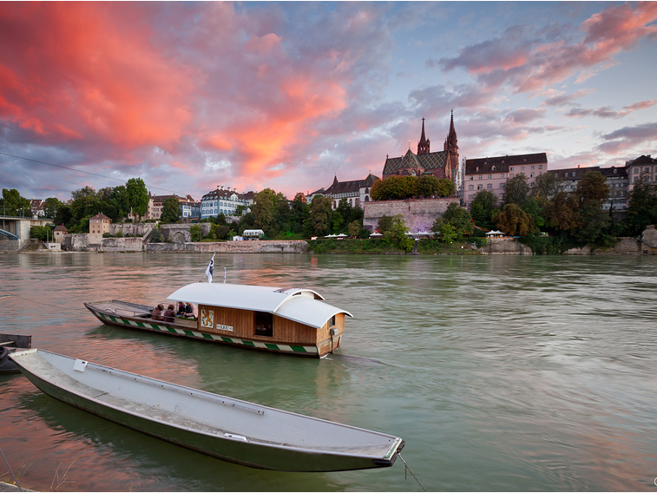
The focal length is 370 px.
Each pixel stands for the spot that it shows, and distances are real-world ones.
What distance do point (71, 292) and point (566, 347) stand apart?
3001 cm

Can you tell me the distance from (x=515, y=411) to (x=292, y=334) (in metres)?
6.34

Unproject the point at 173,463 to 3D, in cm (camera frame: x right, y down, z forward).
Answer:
(-270, 376, 628)

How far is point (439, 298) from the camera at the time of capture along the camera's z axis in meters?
25.3

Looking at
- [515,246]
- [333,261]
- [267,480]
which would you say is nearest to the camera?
[267,480]

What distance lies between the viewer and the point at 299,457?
5.19 metres

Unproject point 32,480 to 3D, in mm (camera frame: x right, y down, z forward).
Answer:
(-4720, 3731, 5632)

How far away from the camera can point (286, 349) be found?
12.1 m

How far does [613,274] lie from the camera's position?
3840cm

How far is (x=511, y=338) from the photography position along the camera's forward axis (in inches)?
617

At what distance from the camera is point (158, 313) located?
14440mm

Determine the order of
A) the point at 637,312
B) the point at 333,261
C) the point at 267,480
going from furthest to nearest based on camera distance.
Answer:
1. the point at 333,261
2. the point at 637,312
3. the point at 267,480

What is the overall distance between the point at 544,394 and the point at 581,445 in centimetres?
262

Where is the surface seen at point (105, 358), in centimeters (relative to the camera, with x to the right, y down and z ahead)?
(-742, 374, 1189)

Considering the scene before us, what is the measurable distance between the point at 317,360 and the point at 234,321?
10.2ft

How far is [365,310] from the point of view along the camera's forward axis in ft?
68.8

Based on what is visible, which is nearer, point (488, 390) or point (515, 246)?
point (488, 390)

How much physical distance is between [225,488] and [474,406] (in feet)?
20.1

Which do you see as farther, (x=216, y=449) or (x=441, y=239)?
(x=441, y=239)

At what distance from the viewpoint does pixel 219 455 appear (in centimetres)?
607

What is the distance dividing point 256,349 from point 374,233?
6750 cm

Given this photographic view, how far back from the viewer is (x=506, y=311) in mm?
21090

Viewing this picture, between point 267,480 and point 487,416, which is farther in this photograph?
point 487,416
